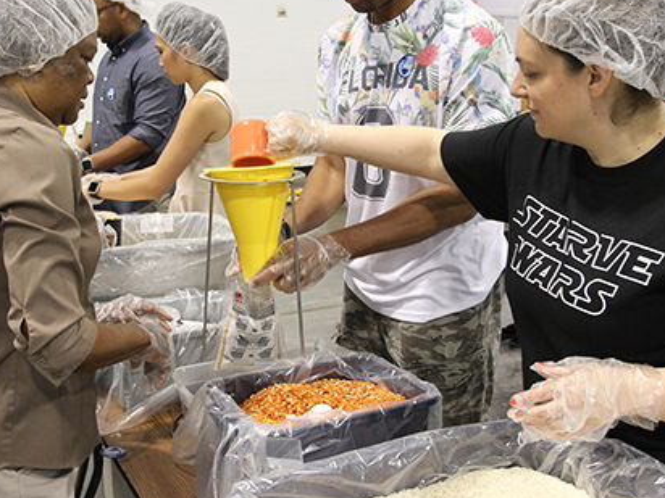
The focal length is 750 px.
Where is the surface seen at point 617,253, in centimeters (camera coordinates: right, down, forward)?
(39, 1, 103)

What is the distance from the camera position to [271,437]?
46.4 inches

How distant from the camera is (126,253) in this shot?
2.12 meters

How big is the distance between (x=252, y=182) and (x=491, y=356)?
0.82m

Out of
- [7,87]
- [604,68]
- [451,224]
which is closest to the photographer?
[604,68]

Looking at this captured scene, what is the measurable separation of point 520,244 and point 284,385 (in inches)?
20.7

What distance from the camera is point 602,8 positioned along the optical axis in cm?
100

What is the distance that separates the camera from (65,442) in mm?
1303

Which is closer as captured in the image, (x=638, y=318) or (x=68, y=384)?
(x=638, y=318)

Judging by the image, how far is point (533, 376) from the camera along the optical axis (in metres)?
1.31

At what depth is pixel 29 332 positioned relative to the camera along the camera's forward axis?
1.13m

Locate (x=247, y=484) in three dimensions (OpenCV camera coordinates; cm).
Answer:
(-11, 31, 101)

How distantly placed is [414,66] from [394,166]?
26 cm

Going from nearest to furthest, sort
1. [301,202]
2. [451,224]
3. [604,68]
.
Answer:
[604,68], [451,224], [301,202]

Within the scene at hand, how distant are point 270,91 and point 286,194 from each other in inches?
221

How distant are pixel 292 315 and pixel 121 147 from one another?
5.90ft

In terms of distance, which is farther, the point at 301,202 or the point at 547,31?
the point at 301,202

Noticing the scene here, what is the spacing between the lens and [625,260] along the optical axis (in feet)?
3.35

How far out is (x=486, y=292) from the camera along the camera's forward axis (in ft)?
5.54

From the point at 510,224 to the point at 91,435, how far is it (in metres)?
0.83

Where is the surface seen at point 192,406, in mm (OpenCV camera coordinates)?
(-261, 295, 1420)

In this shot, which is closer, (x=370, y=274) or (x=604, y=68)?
(x=604, y=68)

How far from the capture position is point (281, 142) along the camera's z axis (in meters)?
1.43
